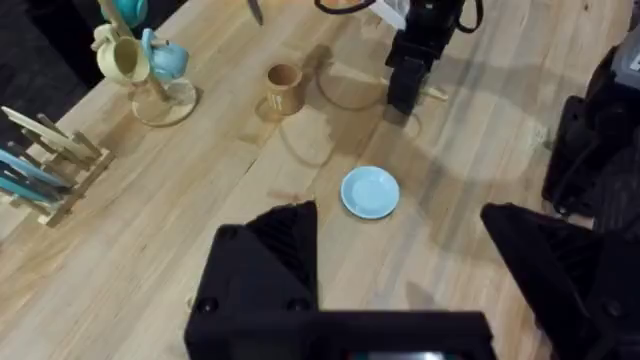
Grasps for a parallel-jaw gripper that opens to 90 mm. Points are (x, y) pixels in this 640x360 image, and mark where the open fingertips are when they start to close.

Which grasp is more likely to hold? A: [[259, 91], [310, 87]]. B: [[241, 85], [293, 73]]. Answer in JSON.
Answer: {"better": "A", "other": "slips"}

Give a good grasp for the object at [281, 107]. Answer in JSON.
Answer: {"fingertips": [[259, 92], [310, 86]]}

